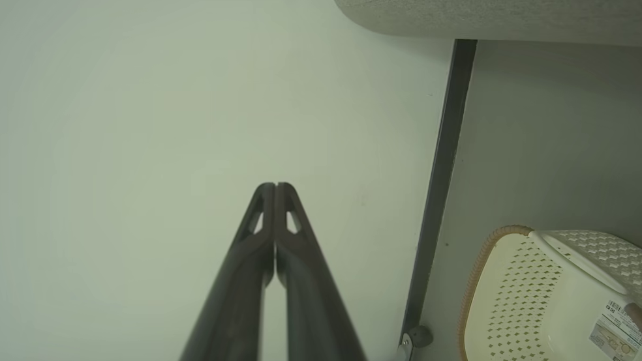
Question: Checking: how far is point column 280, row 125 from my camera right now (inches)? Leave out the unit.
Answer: 24.5

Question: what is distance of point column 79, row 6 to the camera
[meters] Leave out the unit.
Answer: 0.450

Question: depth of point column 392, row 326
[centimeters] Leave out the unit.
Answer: 97.4

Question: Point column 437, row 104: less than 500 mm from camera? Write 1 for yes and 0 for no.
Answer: 0

